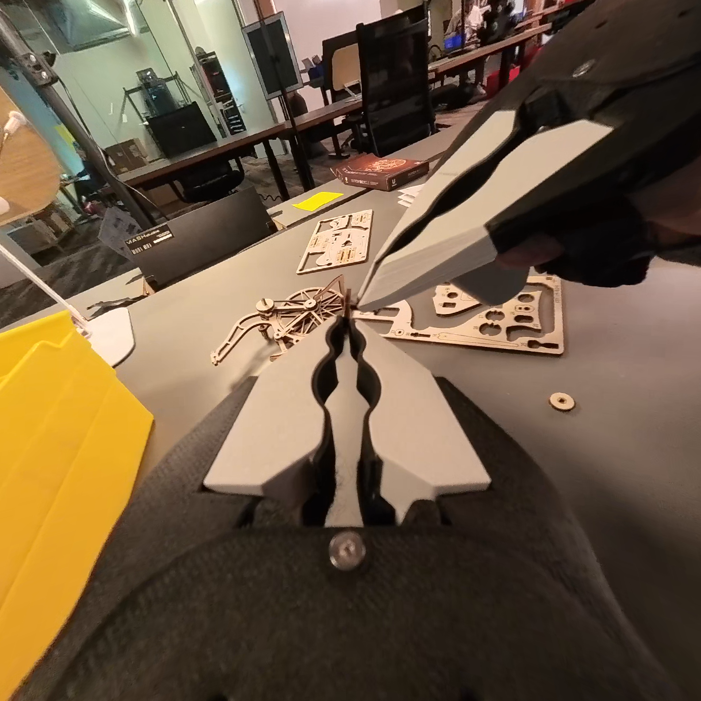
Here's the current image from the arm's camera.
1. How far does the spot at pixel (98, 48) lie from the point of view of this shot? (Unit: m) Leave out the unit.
4.010
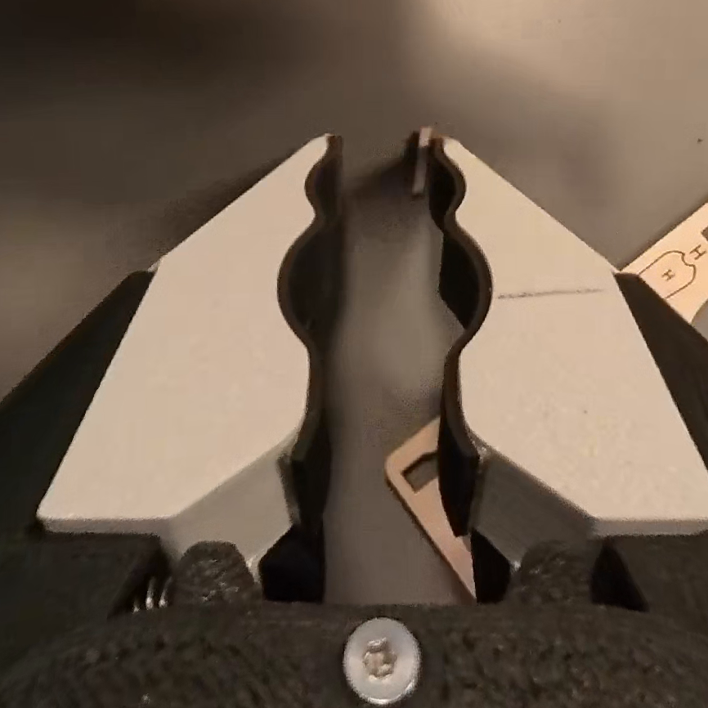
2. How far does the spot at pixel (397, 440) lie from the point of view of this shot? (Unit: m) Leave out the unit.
0.154
